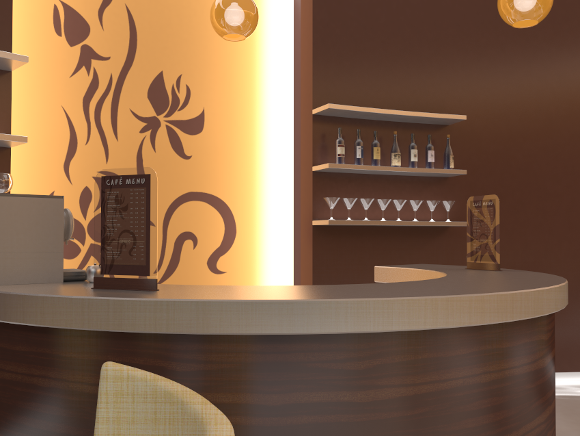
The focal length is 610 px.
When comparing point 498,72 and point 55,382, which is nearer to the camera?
point 55,382

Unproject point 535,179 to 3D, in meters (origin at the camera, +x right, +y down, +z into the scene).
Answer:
(2.16, -0.34, 5.40)

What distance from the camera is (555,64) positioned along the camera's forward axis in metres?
5.47

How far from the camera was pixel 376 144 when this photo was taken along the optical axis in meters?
4.81

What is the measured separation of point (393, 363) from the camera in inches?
72.9

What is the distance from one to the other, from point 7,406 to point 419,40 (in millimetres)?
4318

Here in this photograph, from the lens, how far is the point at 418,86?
16.9 ft

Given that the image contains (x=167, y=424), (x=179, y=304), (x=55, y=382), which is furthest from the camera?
(x=55, y=382)

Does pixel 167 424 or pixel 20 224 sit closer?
pixel 167 424

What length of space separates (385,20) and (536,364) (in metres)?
3.54

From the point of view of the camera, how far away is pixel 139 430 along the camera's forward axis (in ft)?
3.84

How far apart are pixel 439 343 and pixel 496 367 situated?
29 centimetres

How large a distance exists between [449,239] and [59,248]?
364cm

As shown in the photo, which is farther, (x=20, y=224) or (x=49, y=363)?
(x=20, y=224)

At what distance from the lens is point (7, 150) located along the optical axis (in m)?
3.47

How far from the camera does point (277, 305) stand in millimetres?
1729

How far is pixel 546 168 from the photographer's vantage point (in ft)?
17.8

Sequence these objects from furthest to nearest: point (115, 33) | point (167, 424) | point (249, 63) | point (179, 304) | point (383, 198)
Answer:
point (249, 63) → point (383, 198) → point (115, 33) → point (179, 304) → point (167, 424)

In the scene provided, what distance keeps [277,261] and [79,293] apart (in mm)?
3583

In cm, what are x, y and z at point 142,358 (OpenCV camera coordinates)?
(-44, 42, 180)

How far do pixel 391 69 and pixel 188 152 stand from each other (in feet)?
5.97

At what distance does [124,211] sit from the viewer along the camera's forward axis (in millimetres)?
2059

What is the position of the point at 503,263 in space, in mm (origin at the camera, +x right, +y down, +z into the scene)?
(1852, 399, 5317)
